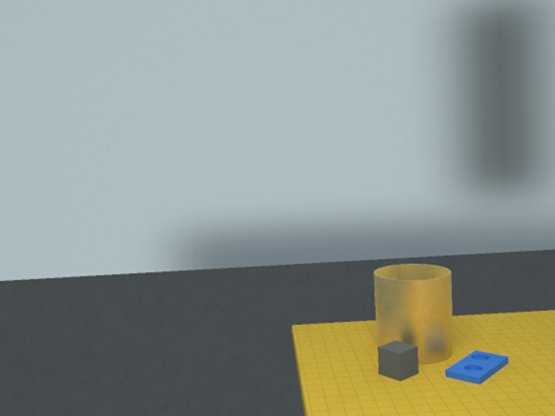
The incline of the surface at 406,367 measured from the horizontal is 90°.
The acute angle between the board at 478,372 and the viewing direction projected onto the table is 42°.
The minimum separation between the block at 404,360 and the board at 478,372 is 3.8cm.
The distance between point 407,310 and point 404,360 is 8.0cm.
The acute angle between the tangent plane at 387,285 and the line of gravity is 0°.
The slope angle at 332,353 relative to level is 0°.
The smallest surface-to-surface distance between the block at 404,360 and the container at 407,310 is 1.3cm.
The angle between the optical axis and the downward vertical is 83°.
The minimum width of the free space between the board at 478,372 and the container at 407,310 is 2.9cm.
